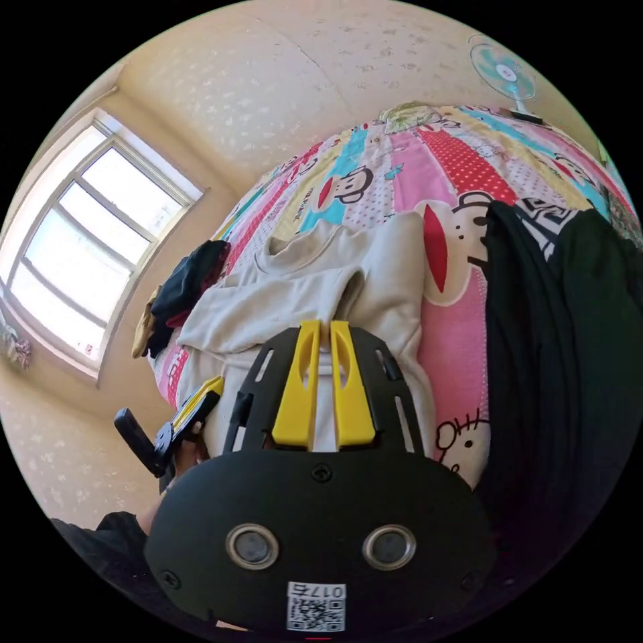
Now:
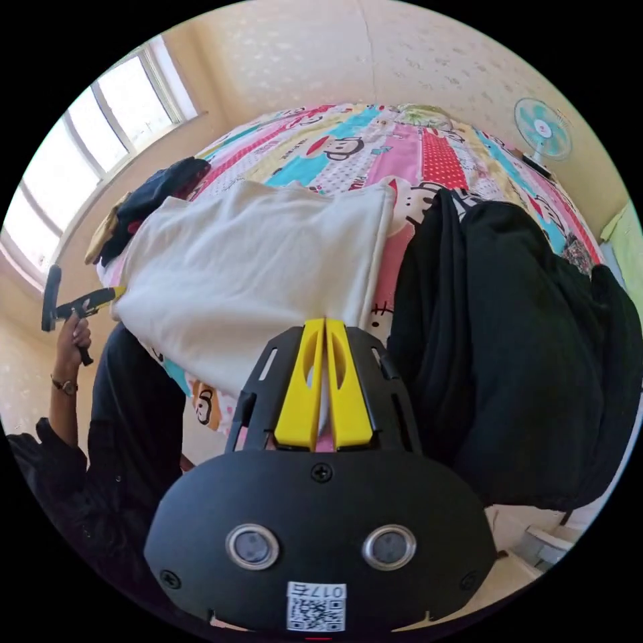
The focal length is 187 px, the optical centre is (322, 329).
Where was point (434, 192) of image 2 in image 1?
[483, 207]
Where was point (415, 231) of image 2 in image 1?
[486, 276]
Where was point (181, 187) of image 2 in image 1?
[207, 274]
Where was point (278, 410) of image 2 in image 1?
on the gripper
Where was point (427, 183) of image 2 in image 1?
[466, 196]
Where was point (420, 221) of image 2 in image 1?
[485, 257]
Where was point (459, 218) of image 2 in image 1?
[544, 254]
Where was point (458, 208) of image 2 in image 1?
[536, 237]
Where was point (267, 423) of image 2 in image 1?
on the gripper
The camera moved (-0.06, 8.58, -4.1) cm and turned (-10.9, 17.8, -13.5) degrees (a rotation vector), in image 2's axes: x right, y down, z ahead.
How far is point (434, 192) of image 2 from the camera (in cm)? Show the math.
Same point in image 1: (483, 207)
Lens distortion: too large to triangulate
Depth by eye ≈ 24.4 cm
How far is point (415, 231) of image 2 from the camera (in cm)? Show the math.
Same point in image 1: (486, 276)
Lens distortion: too large to triangulate
Depth by eye ≈ 21.9 cm
